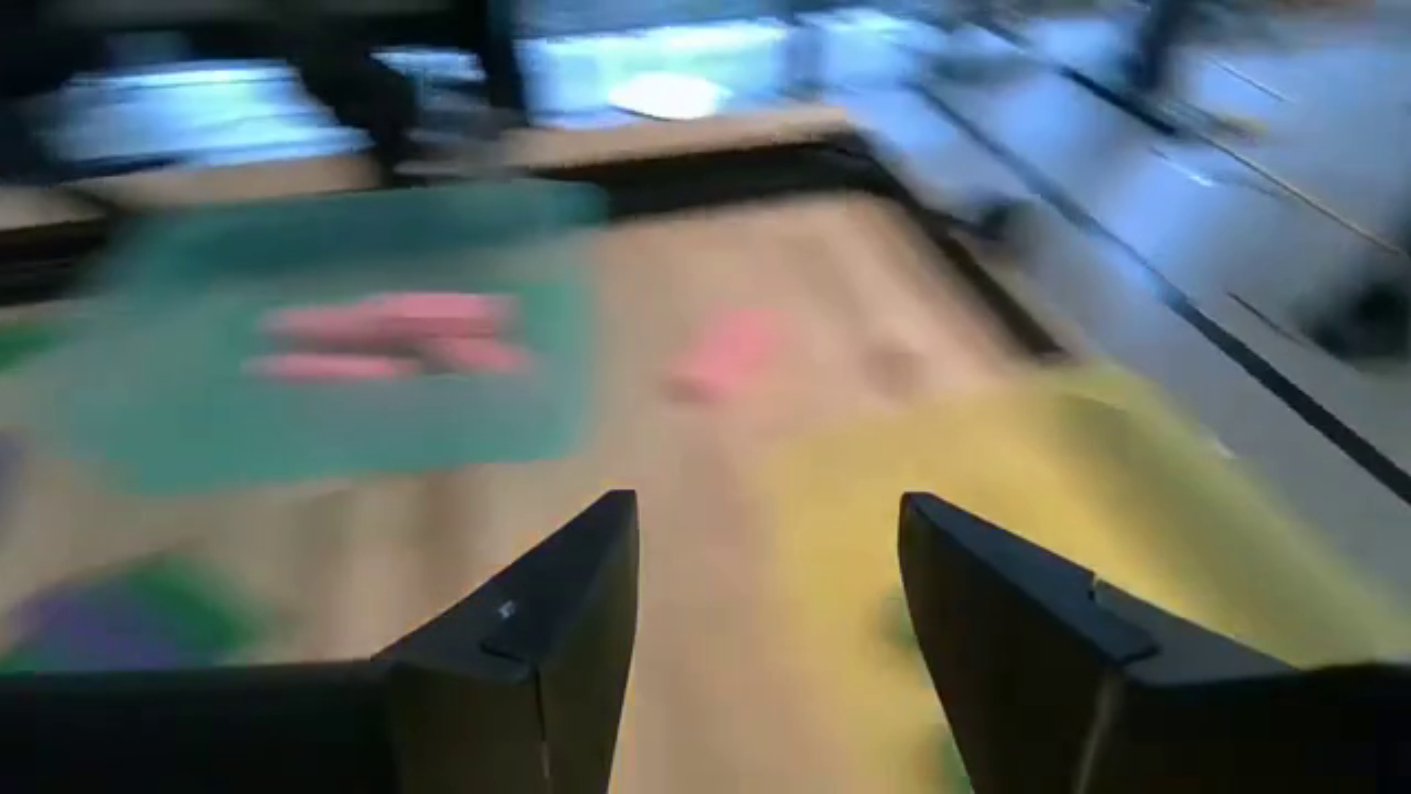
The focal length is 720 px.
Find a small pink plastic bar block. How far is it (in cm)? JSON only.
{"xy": [300, 367], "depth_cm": 41.1}
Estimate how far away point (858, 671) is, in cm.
29.2
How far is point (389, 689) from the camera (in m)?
0.036
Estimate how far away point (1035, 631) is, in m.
0.071
